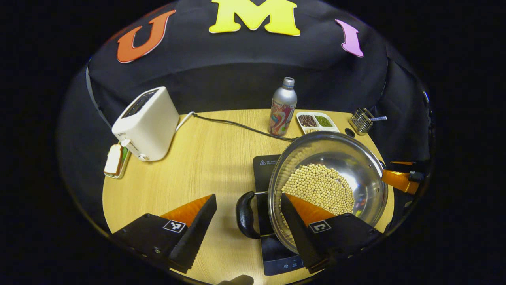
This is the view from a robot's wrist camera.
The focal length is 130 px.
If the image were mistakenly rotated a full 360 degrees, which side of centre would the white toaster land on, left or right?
left

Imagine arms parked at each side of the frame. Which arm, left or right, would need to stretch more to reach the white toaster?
right

